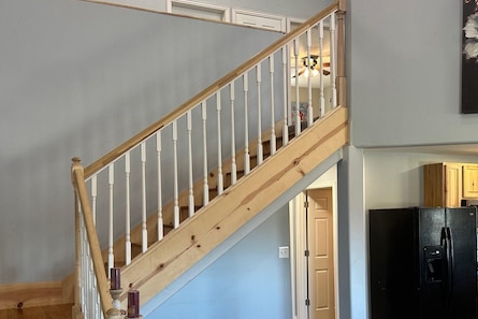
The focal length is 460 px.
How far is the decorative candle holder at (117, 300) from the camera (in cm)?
234.0
